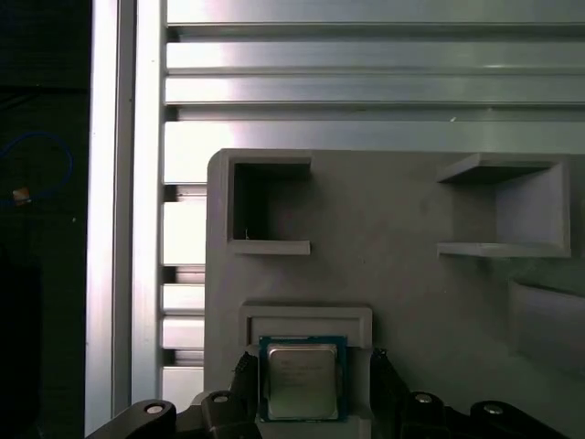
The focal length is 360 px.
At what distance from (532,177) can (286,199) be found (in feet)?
0.34

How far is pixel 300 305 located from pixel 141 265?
0.08 meters

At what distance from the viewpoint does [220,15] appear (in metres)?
0.18

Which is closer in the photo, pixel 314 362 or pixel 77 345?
pixel 314 362

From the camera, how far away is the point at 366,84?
7.01 inches

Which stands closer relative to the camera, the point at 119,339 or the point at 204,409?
the point at 204,409

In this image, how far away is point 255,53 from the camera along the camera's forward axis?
0.18m

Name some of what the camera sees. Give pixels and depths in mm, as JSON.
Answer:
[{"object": "raised lip", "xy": [306, 320], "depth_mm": 159}, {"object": "cpu", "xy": [302, 377], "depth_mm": 152}]

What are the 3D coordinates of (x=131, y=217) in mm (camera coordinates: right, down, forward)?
(-81, -3, 179)

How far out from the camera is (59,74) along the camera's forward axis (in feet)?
3.40

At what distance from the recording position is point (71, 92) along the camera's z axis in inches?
40.87

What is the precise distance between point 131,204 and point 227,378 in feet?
0.32

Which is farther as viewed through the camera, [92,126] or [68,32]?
[68,32]

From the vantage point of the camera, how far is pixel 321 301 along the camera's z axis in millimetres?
168

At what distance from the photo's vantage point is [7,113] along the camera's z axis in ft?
3.41

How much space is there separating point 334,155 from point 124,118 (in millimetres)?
106

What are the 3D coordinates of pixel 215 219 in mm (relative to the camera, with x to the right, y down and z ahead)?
(-37, -2, 171)

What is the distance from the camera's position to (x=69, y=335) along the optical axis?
3.312 feet
